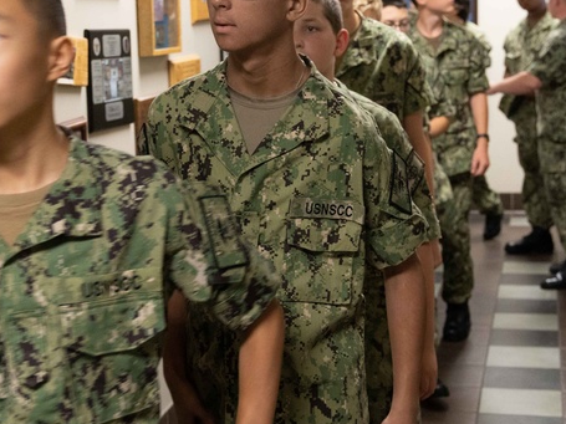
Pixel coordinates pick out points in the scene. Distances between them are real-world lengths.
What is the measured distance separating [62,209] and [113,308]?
134 mm

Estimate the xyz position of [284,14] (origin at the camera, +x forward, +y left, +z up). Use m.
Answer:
(2.12, 0.00, 0.36)

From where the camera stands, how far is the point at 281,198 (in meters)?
2.07

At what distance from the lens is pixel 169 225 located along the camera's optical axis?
1.42 meters

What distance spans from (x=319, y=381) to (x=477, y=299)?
4325 mm

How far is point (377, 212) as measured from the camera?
2.10 metres

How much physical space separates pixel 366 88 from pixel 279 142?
1337mm

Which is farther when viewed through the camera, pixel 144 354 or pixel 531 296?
pixel 531 296

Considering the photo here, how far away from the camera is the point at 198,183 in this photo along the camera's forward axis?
1.49 meters

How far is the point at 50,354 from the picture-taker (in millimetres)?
1341

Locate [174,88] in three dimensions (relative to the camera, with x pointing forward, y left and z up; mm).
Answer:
(2181, 206, 234)

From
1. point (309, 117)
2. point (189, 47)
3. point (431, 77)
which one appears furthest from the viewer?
point (431, 77)

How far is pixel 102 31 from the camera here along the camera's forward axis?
133 inches

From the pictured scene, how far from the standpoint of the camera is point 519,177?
9.11 m

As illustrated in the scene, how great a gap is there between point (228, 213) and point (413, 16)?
484cm

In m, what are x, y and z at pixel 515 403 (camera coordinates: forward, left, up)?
(4.59, -0.89, -0.73)

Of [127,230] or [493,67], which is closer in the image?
[127,230]

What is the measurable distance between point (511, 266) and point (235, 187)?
5.26 m

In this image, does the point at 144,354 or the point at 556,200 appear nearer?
the point at 144,354

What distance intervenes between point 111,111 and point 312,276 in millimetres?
1578

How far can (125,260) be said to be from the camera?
1393 millimetres

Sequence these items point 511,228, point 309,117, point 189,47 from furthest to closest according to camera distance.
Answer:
1. point 511,228
2. point 189,47
3. point 309,117

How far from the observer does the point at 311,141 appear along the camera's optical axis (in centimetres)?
208
